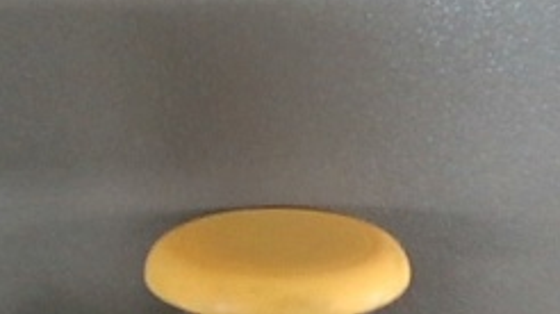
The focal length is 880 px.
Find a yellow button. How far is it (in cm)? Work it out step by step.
Position in the image: (260, 271)
Endpoints: (146, 273), (408, 273)
Size in pixels = 408 − 146 = 262 px
Physical size ≈ 3.9 cm
Distance from the camera = focal length × physical size / size in pixels = 880 × 3.9 / 262 = 13.1 cm
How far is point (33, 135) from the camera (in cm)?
14.5
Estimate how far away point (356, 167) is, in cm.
14.9
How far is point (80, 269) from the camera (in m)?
0.15
